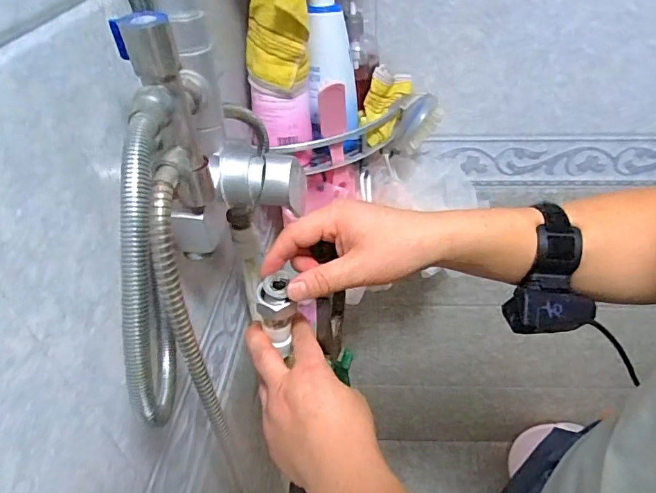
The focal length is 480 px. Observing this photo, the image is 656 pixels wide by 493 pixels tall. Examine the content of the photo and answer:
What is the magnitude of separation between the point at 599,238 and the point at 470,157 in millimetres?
453

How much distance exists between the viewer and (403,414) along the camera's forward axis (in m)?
1.277

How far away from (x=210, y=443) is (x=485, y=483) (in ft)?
3.299

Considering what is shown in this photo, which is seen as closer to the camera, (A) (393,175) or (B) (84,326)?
(B) (84,326)

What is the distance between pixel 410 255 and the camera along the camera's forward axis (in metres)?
0.357

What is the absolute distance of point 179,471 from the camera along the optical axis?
424 millimetres

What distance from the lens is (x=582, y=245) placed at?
0.369 meters

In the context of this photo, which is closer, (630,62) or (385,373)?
(630,62)

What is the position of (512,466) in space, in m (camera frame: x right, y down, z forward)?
(0.485, 0.576, 1.173)

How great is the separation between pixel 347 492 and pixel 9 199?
24.0cm

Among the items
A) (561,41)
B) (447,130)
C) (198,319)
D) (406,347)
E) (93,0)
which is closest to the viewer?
(93,0)

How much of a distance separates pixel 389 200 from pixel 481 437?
3.114 ft

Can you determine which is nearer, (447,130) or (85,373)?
(85,373)

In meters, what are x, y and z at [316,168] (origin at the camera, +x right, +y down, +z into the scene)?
(-0.012, -0.099, 0.641)

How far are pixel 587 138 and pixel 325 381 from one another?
25.33 inches

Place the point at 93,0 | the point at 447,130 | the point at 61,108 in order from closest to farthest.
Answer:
the point at 61,108 < the point at 93,0 < the point at 447,130

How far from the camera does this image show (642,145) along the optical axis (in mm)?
751

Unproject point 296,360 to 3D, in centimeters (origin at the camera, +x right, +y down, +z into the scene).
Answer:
(-2.3, 8.9, 36.7)

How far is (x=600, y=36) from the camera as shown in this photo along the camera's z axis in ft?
2.130

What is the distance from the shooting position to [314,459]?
304 mm

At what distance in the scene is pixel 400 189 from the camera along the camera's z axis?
68.7 centimetres

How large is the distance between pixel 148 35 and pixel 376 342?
905 mm

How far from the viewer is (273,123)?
591mm
